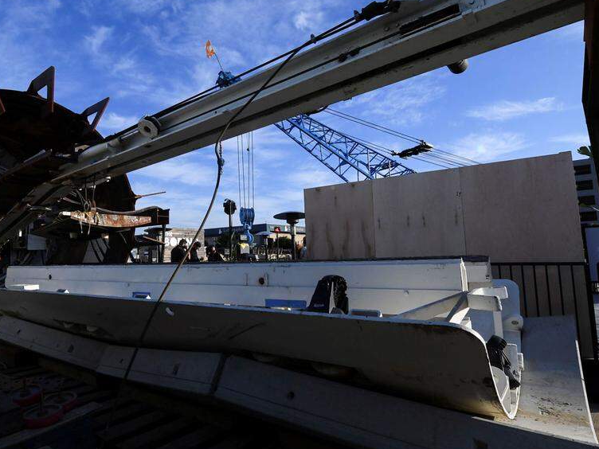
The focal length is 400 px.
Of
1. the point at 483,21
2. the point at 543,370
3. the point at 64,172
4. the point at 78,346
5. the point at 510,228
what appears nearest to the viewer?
the point at 483,21

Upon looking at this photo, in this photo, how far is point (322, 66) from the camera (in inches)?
114

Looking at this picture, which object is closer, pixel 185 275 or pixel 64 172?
pixel 185 275

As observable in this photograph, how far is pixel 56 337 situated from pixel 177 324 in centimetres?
220

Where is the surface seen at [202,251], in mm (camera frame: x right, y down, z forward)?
(-6103, 1700, 24100)

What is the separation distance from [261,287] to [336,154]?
3358cm

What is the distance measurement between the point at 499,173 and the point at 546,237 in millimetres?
993

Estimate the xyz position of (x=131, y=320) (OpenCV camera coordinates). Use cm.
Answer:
(-125, 71, 279)

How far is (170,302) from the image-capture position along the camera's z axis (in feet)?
7.54

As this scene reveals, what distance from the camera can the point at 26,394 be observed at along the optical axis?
9.94 ft

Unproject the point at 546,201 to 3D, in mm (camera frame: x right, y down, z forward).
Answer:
(3072, -300, 5582)

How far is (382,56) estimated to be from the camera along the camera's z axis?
271 centimetres

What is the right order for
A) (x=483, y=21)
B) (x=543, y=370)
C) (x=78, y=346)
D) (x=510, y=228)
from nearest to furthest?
(x=483, y=21) < (x=543, y=370) < (x=78, y=346) < (x=510, y=228)

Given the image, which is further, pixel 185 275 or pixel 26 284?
pixel 26 284

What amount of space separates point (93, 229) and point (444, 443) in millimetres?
4951

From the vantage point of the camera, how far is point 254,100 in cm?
325

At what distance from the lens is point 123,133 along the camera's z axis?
4132mm

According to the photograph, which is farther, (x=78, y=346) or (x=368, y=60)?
(x=78, y=346)

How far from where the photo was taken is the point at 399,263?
270 cm

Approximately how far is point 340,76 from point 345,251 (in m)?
4.27

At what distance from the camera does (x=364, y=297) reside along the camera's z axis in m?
2.76

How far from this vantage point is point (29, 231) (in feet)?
25.7

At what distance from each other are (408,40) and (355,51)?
13.7 inches
